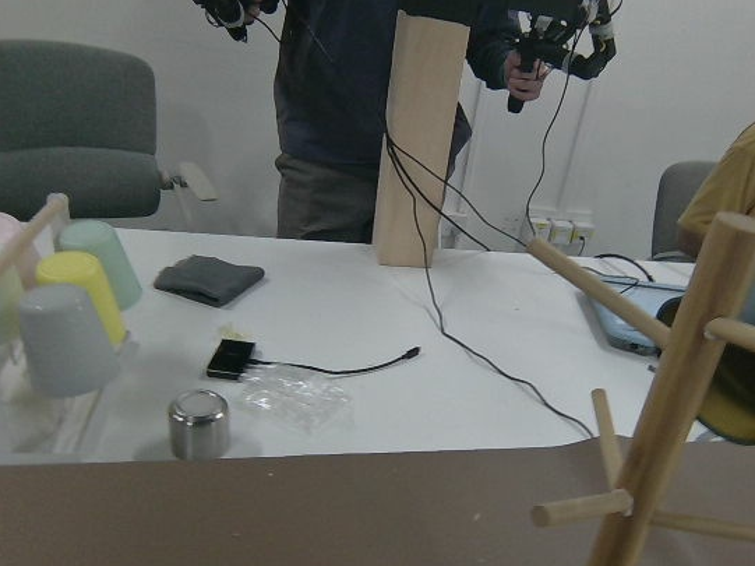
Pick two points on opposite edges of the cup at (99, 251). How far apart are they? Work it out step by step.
Real size ≈ 10.4 cm
Endpoints: (72, 224), (140, 292)
Apparent size = √((140 − 72)² + (292 − 224)²) = 96 px
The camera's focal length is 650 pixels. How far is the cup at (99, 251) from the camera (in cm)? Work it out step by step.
Depth = focal length × real size ÷ apparent size = 650 × 10.4 ÷ 96 = 70.4 cm
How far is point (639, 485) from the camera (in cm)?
32.6
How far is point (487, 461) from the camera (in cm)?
56.4
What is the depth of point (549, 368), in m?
0.937
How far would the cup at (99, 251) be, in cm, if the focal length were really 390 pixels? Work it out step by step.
Depth = focal length × real size ÷ apparent size = 390 × 10.4 ÷ 96 = 42.2 cm
